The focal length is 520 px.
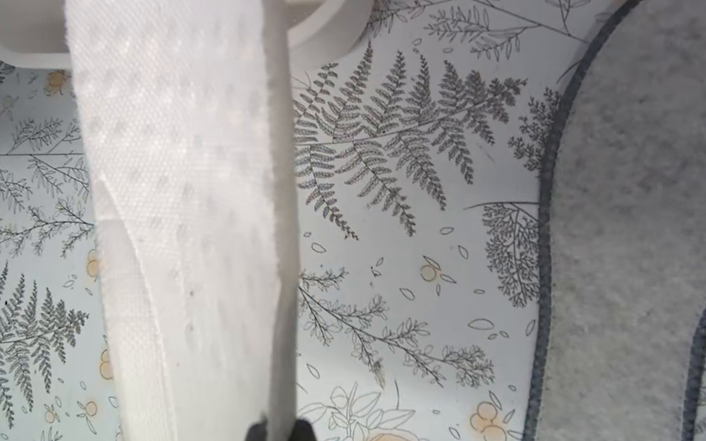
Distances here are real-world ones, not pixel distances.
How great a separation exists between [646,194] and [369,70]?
0.457 ft

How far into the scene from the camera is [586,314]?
0.830ft

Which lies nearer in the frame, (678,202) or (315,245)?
(678,202)

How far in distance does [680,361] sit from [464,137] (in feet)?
0.404

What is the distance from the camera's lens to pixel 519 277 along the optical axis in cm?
26.1

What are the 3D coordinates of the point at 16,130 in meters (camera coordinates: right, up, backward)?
(-0.250, 0.062, -0.346)

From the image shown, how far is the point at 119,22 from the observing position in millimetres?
105

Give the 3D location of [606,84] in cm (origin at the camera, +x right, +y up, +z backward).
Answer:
(11.5, 6.1, -25.7)

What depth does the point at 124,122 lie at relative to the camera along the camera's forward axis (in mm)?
113

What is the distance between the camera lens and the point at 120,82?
0.110 m

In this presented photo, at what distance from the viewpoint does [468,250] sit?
0.267 m

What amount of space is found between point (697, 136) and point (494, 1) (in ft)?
0.348

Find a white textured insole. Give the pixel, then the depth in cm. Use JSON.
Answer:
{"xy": [168, 51], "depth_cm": 10.2}

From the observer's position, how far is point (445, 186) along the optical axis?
0.892ft

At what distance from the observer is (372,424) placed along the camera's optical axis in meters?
0.272

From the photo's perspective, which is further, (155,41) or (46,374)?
(46,374)

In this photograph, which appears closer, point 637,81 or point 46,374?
point 637,81

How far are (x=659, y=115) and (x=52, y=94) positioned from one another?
36.6 centimetres
